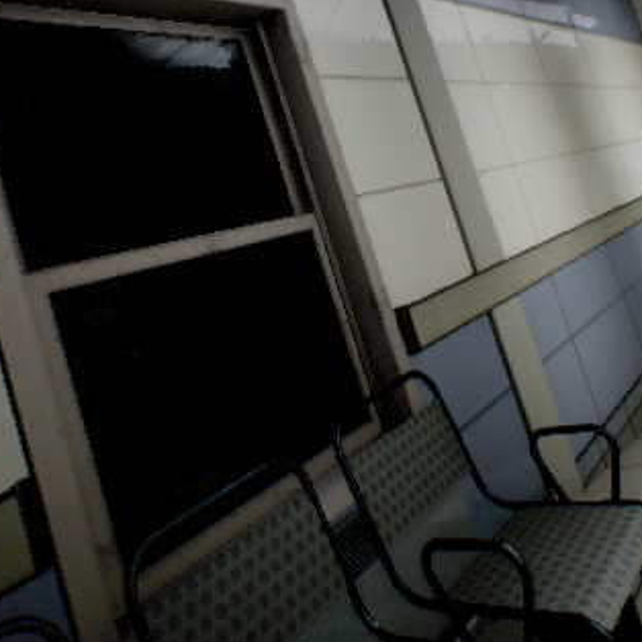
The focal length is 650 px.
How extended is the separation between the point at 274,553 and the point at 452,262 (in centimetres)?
159

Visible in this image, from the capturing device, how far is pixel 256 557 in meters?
1.67

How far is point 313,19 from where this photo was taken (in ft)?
8.19

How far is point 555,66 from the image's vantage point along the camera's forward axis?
4.36m

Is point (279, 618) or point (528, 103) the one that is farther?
point (528, 103)

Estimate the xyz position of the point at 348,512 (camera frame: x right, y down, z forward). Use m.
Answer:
(0.10, 0.57, 2.20)

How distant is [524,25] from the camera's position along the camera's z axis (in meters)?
4.12

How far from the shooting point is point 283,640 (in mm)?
1655

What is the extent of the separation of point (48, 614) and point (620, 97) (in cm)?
561

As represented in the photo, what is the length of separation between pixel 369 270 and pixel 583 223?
215 cm

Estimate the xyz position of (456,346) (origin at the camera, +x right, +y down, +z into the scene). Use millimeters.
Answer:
(584, 86, 2794)

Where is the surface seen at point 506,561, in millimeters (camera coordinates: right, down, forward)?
(517, 632, 1923)

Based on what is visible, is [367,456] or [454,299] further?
[454,299]

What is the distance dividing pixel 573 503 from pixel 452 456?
388 mm

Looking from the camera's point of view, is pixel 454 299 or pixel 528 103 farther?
pixel 528 103

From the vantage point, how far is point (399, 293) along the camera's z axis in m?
2.58

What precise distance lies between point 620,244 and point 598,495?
2.07 metres

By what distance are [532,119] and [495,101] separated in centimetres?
45

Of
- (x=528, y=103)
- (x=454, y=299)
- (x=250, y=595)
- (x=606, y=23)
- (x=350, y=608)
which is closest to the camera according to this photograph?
(x=250, y=595)

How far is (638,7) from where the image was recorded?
646cm

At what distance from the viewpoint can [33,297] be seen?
1692mm

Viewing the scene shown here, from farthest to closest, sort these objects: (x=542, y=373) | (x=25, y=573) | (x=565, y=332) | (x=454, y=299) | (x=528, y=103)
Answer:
(x=528, y=103) → (x=565, y=332) → (x=542, y=373) → (x=454, y=299) → (x=25, y=573)

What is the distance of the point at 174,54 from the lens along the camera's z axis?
2.20 m
